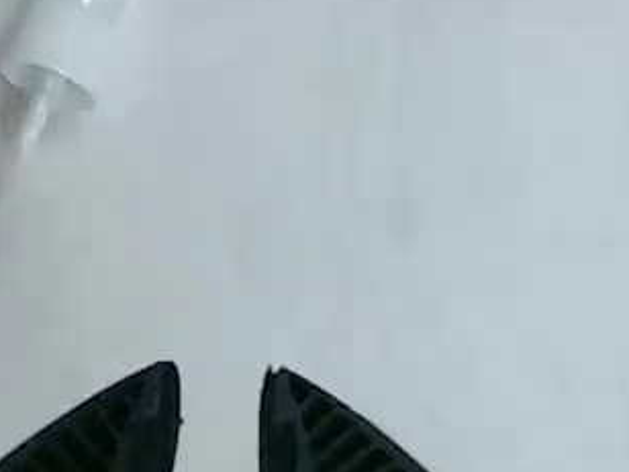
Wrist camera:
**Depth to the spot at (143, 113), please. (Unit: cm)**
The camera is 24.2 cm from the spot at (143, 113).

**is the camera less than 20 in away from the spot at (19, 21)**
yes

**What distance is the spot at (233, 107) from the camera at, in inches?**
9.8 in from the camera.

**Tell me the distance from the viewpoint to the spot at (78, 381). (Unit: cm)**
Its depth is about 22.0 cm.

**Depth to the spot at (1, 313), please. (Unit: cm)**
Its depth is about 22.0 cm.

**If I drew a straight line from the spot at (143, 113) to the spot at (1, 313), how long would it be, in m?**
Approximately 0.064 m.

